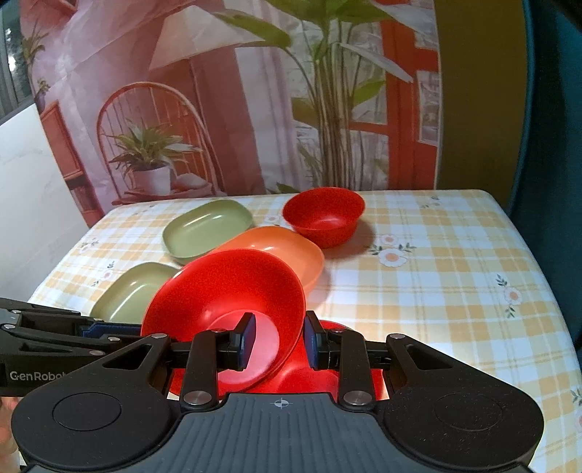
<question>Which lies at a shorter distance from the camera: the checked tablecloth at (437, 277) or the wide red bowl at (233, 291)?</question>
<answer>wide red bowl</answer>
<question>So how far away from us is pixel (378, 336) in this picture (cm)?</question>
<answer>26.0</answer>
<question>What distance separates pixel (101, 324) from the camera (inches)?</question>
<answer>6.1</answer>
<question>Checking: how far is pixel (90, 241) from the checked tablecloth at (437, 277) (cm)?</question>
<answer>71.9</answer>
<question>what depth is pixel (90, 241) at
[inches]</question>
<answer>22.0</answer>
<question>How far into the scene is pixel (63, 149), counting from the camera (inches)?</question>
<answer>28.0</answer>
